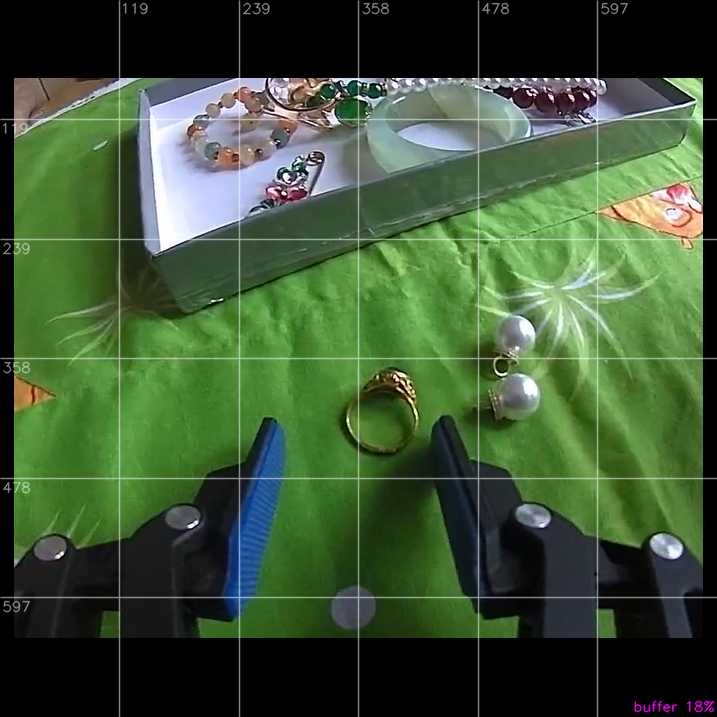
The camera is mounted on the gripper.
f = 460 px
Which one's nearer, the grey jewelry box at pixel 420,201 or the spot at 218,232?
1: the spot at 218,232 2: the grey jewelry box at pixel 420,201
1
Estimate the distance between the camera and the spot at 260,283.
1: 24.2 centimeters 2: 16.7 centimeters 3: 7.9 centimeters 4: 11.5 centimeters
2
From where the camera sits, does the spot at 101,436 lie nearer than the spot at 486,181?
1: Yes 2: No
1
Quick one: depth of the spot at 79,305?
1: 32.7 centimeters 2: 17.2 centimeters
2
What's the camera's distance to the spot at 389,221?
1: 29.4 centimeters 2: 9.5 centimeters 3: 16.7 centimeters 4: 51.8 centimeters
3
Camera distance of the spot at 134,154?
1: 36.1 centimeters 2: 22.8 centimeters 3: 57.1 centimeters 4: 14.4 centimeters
2
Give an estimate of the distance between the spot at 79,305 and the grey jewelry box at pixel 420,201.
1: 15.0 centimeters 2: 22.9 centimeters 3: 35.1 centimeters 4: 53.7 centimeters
1
